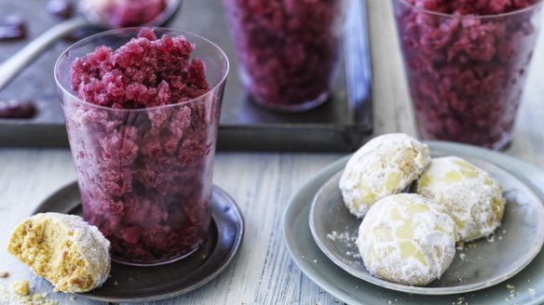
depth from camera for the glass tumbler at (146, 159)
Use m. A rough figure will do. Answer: 0.50
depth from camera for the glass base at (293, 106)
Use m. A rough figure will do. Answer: 0.67
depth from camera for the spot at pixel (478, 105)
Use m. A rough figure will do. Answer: 0.60
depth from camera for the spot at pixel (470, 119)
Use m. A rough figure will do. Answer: 0.61
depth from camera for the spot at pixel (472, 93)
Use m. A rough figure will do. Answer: 0.59
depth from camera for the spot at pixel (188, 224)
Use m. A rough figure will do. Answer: 0.53
